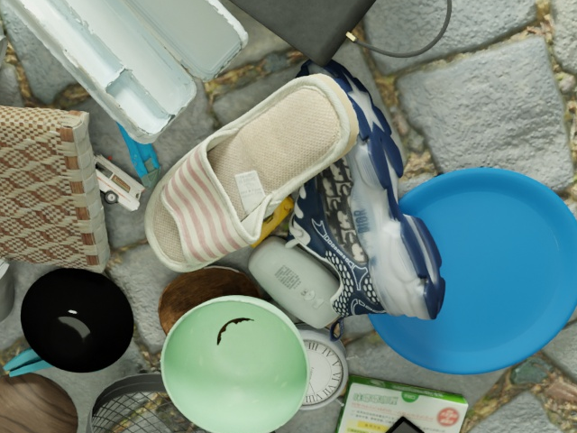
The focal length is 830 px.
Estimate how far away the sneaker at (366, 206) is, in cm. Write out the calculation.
Opposite edges: (308, 60), (406, 316)
Real size parallel to the image plane ≈ 26.5 cm
Size in pixels = sqrt((406 - 308)^2 + (316 - 60)^2) = 274 px
Distance = focal length * real size / size in pixels = 830 * 26.5 / 274 = 80.3 cm
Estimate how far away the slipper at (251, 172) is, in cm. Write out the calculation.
Opposite edges: (152, 249), (350, 99)
Real size parallel to the image plane ≈ 23.3 cm
Size in pixels = sqrt((350 - 152)^2 + (249 - 99)^2) = 248 px
Distance = focal length * real size / size in pixels = 830 * 23.3 / 248 = 78.0 cm
